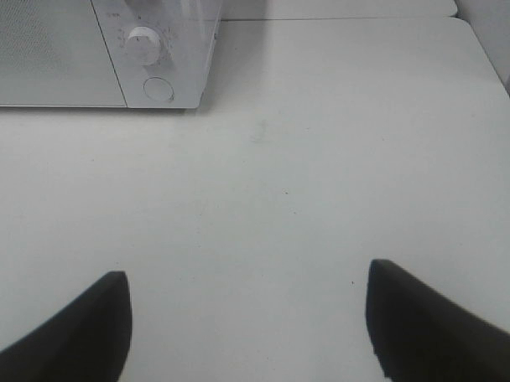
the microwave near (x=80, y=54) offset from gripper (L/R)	0.175 meters to the left
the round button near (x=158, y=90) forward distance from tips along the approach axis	0.419 meters
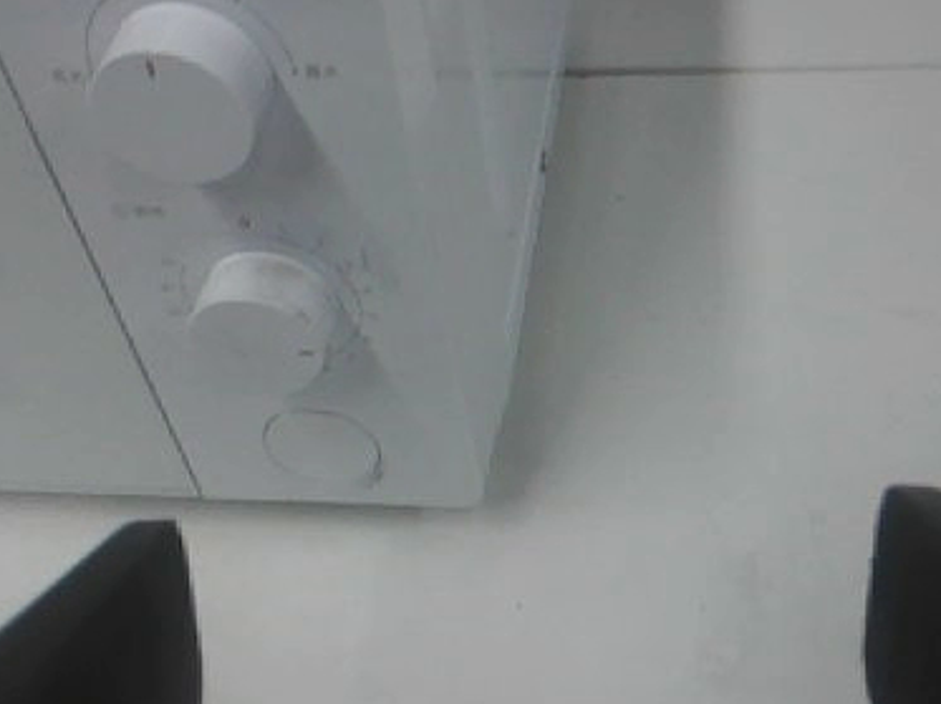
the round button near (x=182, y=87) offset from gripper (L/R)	0.065 meters to the left
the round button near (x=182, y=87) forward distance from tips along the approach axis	0.165 meters
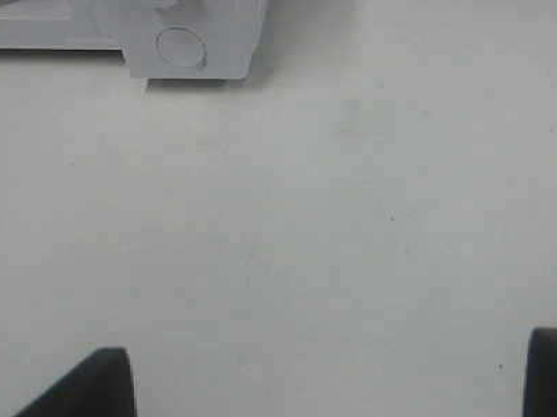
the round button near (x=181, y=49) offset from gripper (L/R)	0.092 meters to the left
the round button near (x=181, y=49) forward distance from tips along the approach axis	0.420 meters
